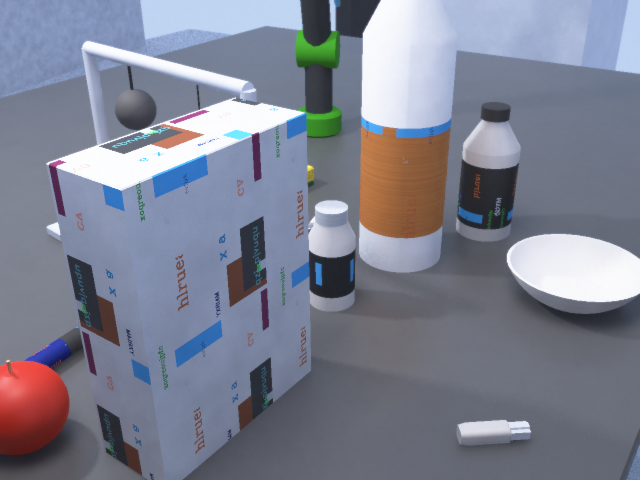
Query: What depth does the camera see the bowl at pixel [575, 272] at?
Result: 71.4 cm
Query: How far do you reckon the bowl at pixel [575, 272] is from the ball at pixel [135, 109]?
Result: 47.8 cm
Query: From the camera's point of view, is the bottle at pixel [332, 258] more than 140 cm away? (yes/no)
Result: no
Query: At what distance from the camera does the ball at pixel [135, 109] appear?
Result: 72.2 cm
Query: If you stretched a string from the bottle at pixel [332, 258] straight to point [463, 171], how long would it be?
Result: 21.9 cm
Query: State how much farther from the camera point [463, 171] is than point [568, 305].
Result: 14.6 cm
